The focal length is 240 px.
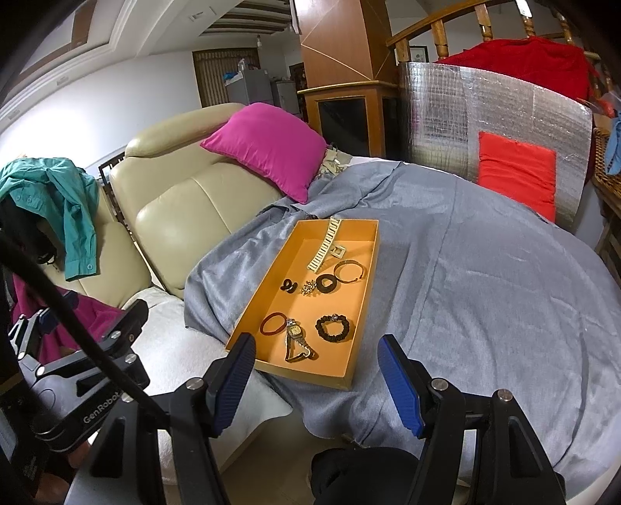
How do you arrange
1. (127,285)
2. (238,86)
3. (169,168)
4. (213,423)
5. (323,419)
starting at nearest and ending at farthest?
(213,423) → (323,419) → (127,285) → (169,168) → (238,86)

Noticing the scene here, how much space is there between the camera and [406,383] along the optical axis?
0.08 m

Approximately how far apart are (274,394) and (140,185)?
28.38 inches

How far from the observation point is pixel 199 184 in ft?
2.06

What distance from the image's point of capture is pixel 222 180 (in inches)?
26.12

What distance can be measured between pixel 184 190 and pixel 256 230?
26.0cm

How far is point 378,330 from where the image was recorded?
370mm

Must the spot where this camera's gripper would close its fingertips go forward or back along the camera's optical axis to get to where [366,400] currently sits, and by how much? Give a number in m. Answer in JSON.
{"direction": "forward", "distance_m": 0.181}

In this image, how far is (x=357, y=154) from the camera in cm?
107.6

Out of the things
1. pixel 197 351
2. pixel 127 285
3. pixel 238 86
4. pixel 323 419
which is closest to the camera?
pixel 323 419

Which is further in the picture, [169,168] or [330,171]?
[330,171]

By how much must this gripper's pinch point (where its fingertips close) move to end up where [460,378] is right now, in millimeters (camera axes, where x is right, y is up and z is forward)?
(217, -120, 153)

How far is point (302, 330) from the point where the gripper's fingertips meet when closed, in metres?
0.29

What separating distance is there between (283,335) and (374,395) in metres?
0.19

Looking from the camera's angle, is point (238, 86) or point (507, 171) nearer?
point (507, 171)

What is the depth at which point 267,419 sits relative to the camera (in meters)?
0.42

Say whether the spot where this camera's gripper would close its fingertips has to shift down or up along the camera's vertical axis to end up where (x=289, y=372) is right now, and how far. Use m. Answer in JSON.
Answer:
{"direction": "down", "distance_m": 0.103}

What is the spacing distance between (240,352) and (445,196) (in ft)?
2.59

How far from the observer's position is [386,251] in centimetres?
53.0

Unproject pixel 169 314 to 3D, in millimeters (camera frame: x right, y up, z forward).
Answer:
(-356, -101, 508)

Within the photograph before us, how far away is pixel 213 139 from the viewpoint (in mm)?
604

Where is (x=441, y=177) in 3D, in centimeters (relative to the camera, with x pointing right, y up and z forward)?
(45.7, 34.1, 71.6)

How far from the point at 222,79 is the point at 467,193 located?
476.6 centimetres

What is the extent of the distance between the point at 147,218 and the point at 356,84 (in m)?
0.98

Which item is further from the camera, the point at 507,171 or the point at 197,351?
the point at 507,171

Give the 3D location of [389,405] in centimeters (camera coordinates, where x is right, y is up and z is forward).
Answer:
(11.0, -19.2, 29.6)

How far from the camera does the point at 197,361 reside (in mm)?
393
